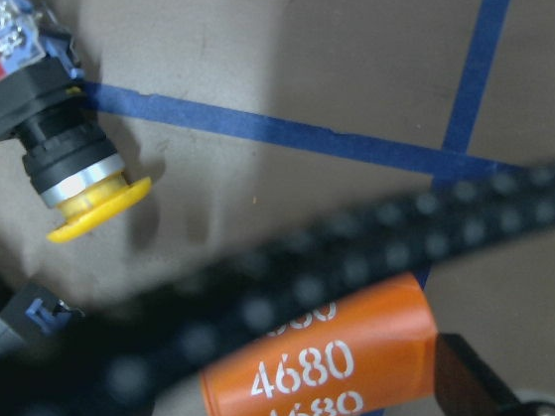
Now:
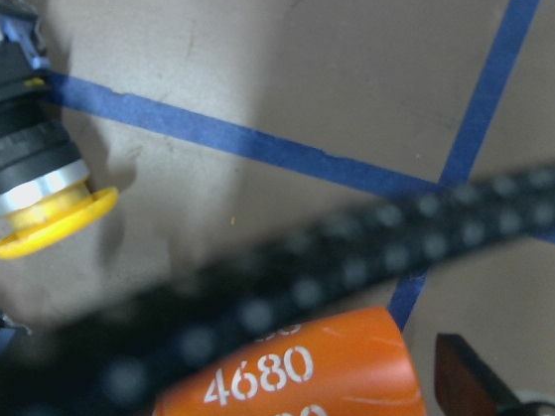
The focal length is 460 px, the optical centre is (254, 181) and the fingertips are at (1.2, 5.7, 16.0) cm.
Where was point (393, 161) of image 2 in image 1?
[396, 133]
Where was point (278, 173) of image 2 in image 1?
[291, 153]
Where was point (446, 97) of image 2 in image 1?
[439, 70]
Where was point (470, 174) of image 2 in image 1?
[470, 139]
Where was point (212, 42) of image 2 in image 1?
[222, 41]
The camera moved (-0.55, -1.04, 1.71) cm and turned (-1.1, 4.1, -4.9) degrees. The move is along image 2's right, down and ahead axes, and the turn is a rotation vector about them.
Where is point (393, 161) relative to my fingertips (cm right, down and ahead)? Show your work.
Same point in image 1: (396, 133)
Lens distortion: small
With the camera's turn undone = (396, 133) rotated by (1.1, -4.1, 4.9) degrees = (365, 136)
Shift in x = 365 - 393 = -28 px
Pixels from centre = 365 - 254 = 111 px
Depth = (focal length × move right - pixels from centre × move ahead) / shift = (460 × (-0.55) - 111 × 1.71) / (-28) = (-253 - 189.81) / (-28) = -442.81 / (-28) = 15.8 cm
Right of the camera = (x - centre x) × depth / focal length = (393 - 254) × 15.8 / 460 = 4.8 cm
Down from the camera = (y - centre y) × depth / focal length = (161 - 181) × 15.8 / 460 = -0.7 cm
Offset = (right, down, depth) - fingertips = (4.8, -0.7, 15.8) - (1.2, 5.7, 16.0) = (3.6, -6.4, -0.2) cm
If I closed now, would that point be between the fingertips? no
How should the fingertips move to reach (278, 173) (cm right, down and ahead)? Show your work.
Same point in image 1: (291, 153)
Lens distortion: small
With the camera's turn undone = (291, 153) rotated by (1.1, -4.1, 4.9) degrees = (261, 146)
Shift in y = 146 - 173 = -27 px
Pixels from centre = 146 - 181 = -35 px
Depth = (focal length × move down - pixels from centre × move ahead) / shift = (460 × (-1.04) - (-35) × 1.71) / (-27) = (-478.4 - (-59.85)) / (-27) = -418.55 / (-27) = 15.5 cm
Right of the camera = (x - centre x) × depth / focal length = (278 - 254) × 15.5 / 460 = 0.8 cm
Down from the camera = (y - centre y) × depth / focal length = (173 - 181) × 15.5 / 460 = -0.3 cm
Offset = (right, down, depth) - fingertips = (0.8, -0.3, 15.5) - (1.2, 5.7, 16.0) = (-0.4, -6.0, -0.5) cm
If I closed now, would that point be between the fingertips? no
